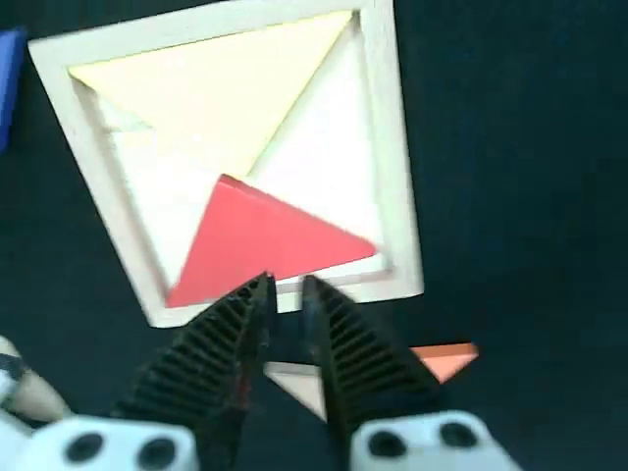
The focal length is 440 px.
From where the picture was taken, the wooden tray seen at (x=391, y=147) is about 6.4 inches away.
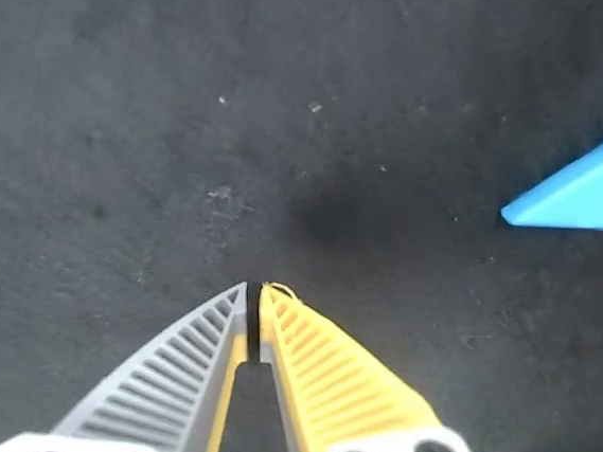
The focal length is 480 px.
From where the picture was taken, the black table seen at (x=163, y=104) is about 5.0 inches away.
